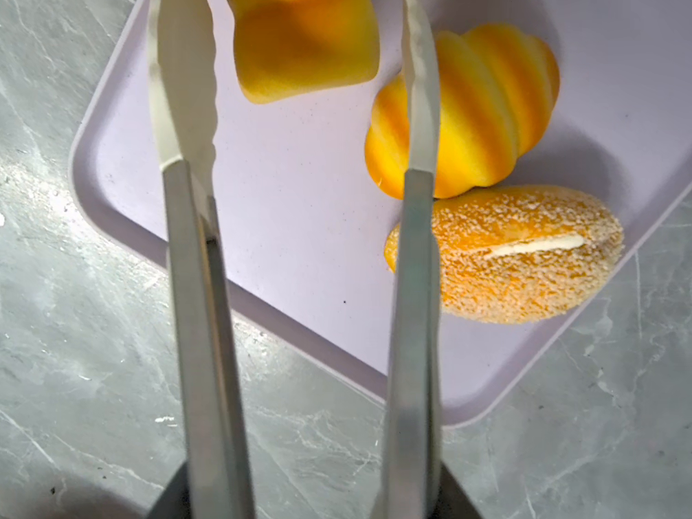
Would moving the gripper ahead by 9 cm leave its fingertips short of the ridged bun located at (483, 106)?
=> Yes.
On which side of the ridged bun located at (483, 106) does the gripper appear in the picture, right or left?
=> Left.
